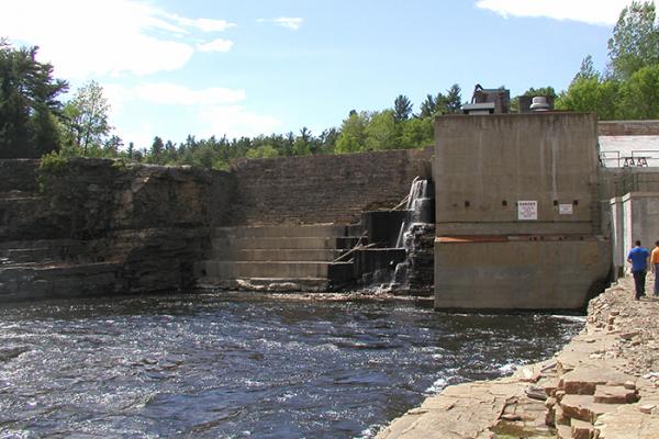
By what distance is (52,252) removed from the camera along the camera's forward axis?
30.5 m

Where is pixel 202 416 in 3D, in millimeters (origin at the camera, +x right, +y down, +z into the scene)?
(-1891, 2939, 10289)

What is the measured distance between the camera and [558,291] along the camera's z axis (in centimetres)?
2077

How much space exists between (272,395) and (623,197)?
42.2 feet

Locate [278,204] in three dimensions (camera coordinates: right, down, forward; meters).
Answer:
(-2.66, -0.77, 35.94)

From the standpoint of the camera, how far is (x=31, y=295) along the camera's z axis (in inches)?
1093

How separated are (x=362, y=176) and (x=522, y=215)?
13924mm

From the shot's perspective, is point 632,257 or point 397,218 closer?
point 632,257

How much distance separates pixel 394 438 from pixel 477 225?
627 inches

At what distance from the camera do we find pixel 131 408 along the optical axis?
10758 millimetres

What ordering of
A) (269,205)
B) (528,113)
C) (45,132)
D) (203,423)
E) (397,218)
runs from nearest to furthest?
(203,423)
(528,113)
(397,218)
(269,205)
(45,132)

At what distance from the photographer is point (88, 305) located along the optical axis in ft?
83.6

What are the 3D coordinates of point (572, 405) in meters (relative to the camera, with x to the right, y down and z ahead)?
(2.36, 1.80, 6.69)

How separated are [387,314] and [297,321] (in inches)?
110

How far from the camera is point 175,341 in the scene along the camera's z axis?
663 inches

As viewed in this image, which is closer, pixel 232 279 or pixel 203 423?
pixel 203 423

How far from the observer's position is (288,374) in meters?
13.0

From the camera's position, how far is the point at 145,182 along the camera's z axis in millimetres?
32438

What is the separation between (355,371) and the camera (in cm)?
1312

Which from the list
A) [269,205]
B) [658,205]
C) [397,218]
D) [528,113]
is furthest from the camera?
[269,205]

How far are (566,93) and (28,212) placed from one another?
4186cm

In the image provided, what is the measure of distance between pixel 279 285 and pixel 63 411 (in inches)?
691

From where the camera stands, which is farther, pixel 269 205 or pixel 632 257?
pixel 269 205
